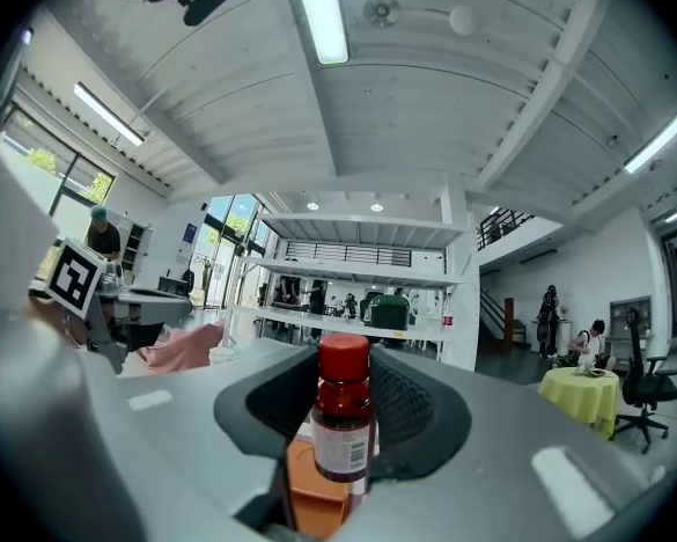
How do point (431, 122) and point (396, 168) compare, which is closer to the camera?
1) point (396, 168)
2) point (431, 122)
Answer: 2
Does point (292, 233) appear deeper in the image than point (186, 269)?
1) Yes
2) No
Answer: 2
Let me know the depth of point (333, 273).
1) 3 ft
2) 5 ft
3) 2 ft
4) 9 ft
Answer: 2
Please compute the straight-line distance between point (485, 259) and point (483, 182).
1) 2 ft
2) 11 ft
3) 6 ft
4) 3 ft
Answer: 2
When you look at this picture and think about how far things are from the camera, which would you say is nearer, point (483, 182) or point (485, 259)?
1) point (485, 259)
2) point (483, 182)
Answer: 2
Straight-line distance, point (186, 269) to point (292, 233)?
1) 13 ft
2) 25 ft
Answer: 1
